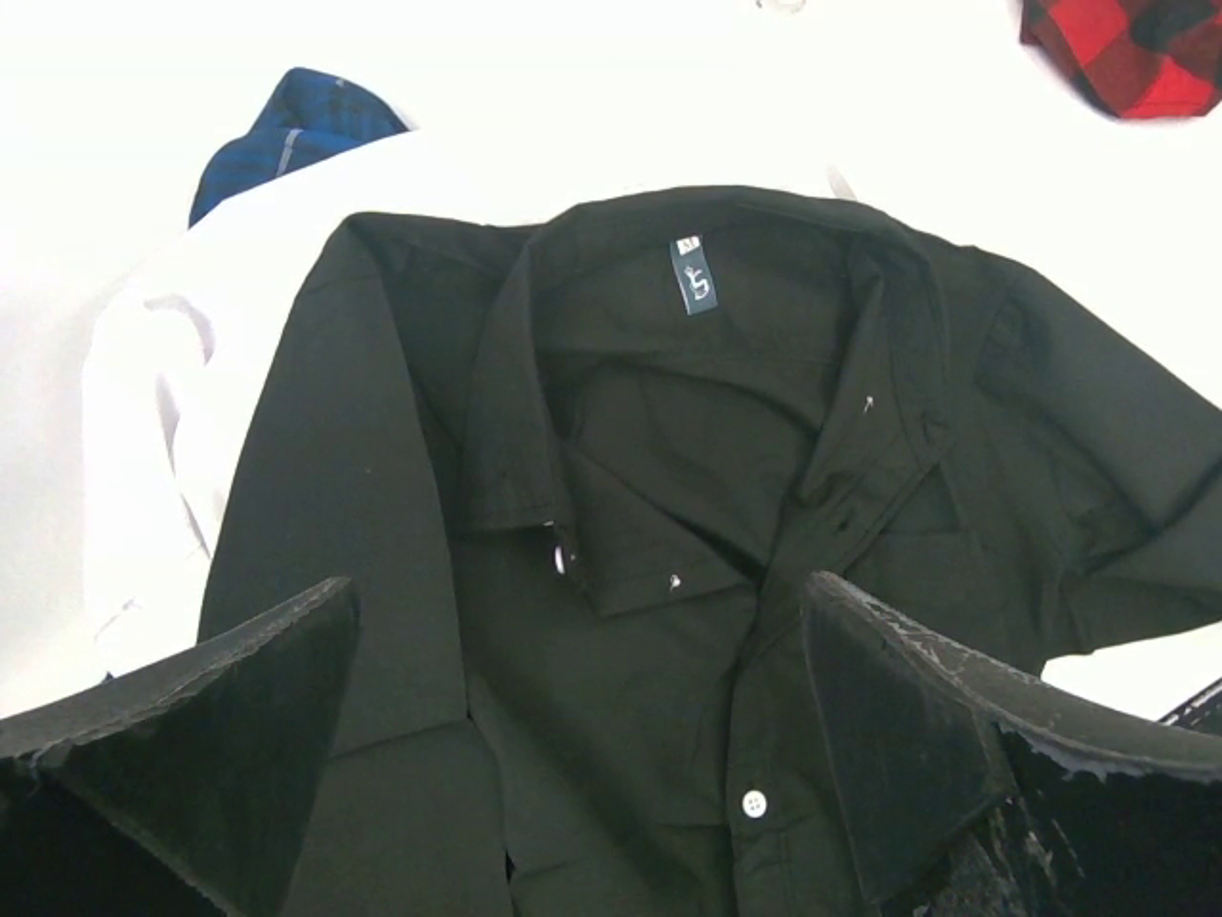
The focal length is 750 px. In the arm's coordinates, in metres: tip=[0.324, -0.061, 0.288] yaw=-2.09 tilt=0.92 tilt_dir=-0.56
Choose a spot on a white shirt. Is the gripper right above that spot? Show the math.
White shirt: pixel (134, 440)
Where the gripper would land: (574, 561)
Gap right in the image ~ -0.190 m
Gap up in the image ~ 0.050 m
Image right, in the arm's axes = (cos(yaw), sin(yaw)) = (cos(-2.09), sin(-2.09)) = (-0.496, -0.868)
Image up, in the arm's axes = (-sin(yaw), cos(yaw)) = (0.868, -0.496)
Move = gap right * image right + gap up * image up = -0.190 * (-0.496, -0.868) + 0.050 * (0.868, -0.496) = (0.138, 0.140) m
Goal = tip + move = (0.324, -0.061) + (0.138, 0.140) = (0.462, 0.079) m
Length of the move = sqrt(0.138**2 + 0.140**2) = 0.197 m
Lined up (within 0.02 m)? 0.197 >= 0.02, so no
